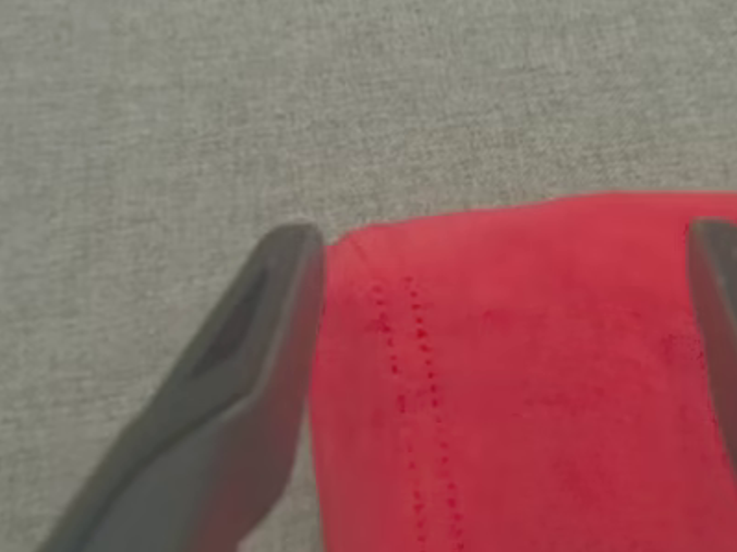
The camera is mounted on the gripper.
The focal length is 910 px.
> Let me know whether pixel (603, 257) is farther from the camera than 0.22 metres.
No
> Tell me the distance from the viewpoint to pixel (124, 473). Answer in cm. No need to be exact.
8 centimetres
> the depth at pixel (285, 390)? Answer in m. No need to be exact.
0.09 metres
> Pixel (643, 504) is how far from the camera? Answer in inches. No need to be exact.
5 inches
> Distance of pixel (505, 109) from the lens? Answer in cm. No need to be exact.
16 centimetres
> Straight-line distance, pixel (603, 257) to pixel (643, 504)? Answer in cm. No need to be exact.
4 centimetres
